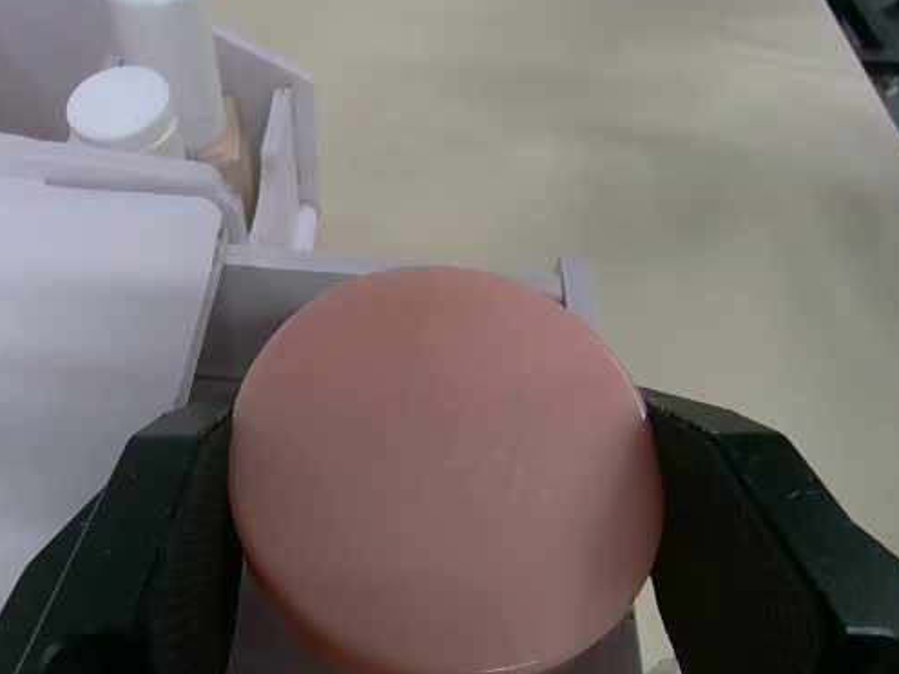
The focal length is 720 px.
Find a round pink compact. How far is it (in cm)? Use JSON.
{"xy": [446, 484], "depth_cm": 8.6}
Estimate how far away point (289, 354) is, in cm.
9.7
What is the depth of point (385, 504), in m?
0.084
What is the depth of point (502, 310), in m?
0.099
